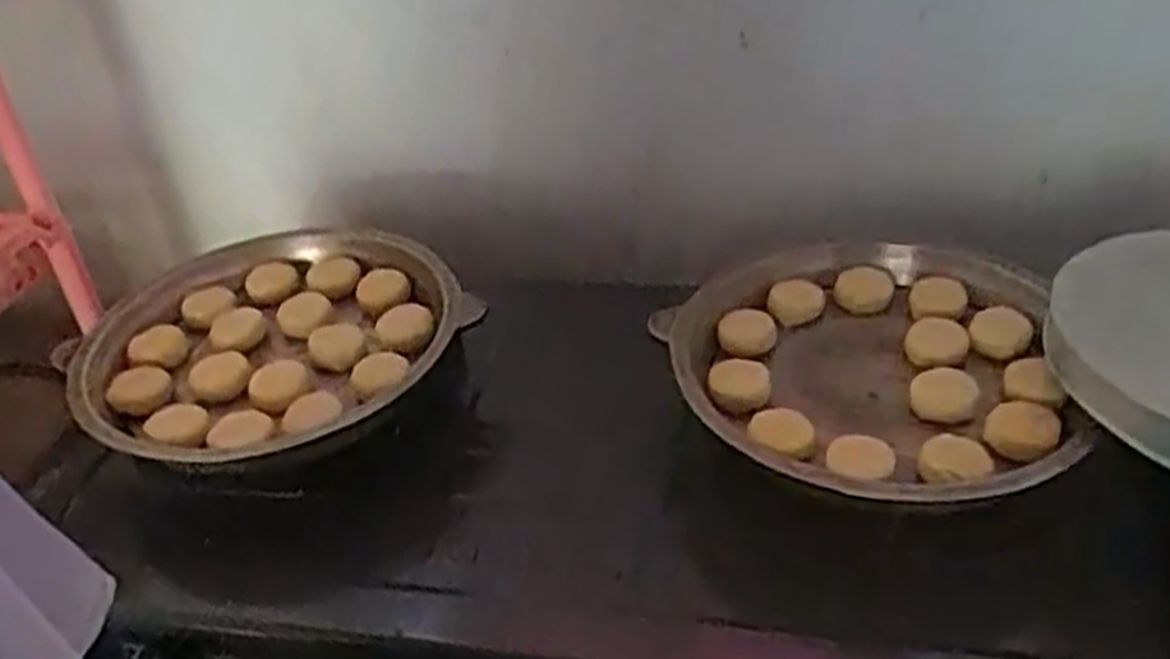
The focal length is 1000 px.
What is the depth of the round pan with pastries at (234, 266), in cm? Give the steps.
Edges: (71, 414), (462, 285)
Real size ≈ 29.7 cm
Size in pixels = √((462 - 71)² + (414 - 285)²) = 412 px
Depth = focal length × real size / size in pixels = 1000 × 29.7 / 412 = 72.1 cm
